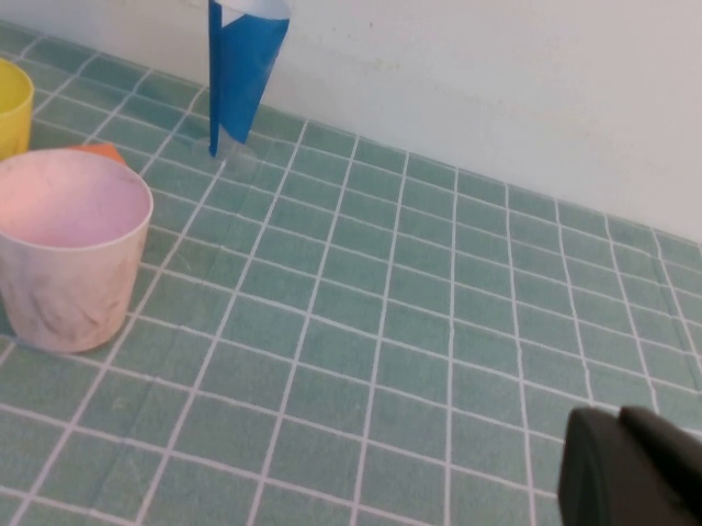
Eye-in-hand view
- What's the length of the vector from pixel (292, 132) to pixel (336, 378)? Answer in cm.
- roughly 27.4 cm
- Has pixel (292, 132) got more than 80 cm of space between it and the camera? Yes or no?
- no
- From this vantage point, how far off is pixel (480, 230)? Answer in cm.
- 57.0 cm from the camera.
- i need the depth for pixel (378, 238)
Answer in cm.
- Pixel (378, 238) sits about 52.2 cm away.
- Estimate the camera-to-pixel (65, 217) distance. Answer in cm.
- 36.9 cm.
